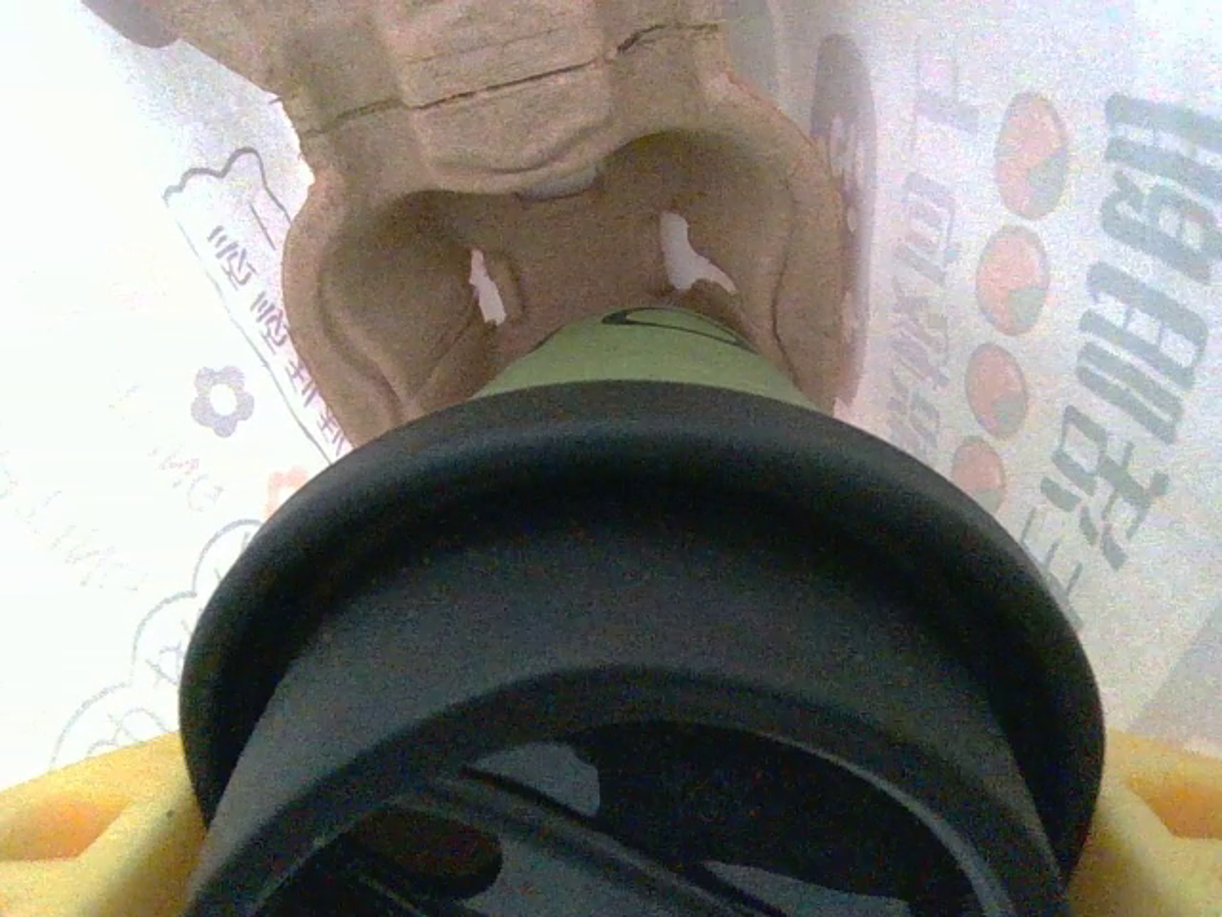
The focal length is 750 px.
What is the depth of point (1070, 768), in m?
0.07
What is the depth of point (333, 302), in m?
0.14
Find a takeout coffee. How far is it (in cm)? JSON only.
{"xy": [631, 575], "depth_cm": 5.6}
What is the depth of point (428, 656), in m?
0.05
